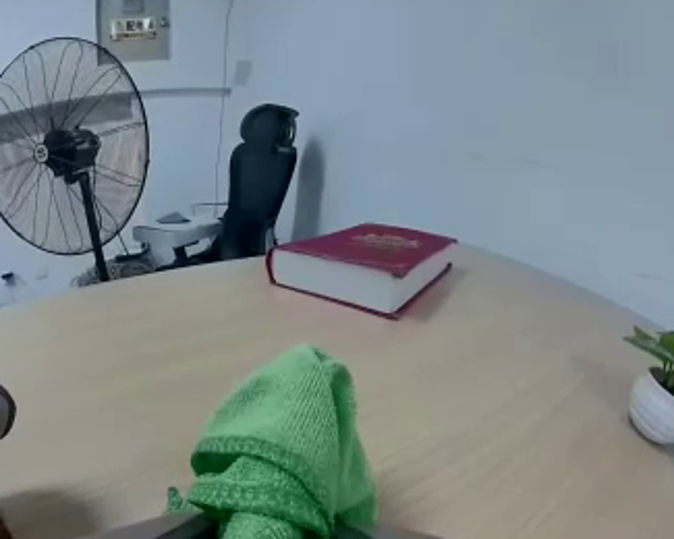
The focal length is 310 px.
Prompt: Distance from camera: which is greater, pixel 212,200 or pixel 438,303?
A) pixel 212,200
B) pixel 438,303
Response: A

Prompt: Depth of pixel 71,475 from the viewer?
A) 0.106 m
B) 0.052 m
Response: A

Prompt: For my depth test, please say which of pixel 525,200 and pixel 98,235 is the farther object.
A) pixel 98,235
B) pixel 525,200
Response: A

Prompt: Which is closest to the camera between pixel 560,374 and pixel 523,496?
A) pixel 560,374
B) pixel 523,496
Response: B

